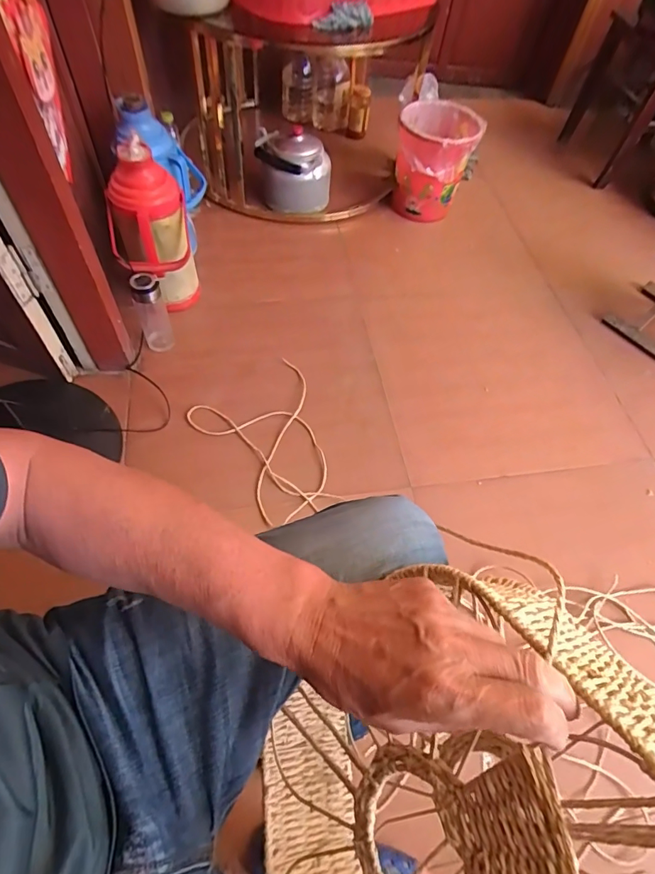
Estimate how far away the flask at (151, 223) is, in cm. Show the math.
Endpoints: (138, 136), (170, 311)
Physical size ~ 41.2 cm
Size in the image = sqrt((170 - 138)**2 + (311 - 136)**2) = 178 px
Focal length ~ 460 px
Distance from the camera = focal length * physical size / size in the image = 460 * 41.2 / 178 = 106.5 cm
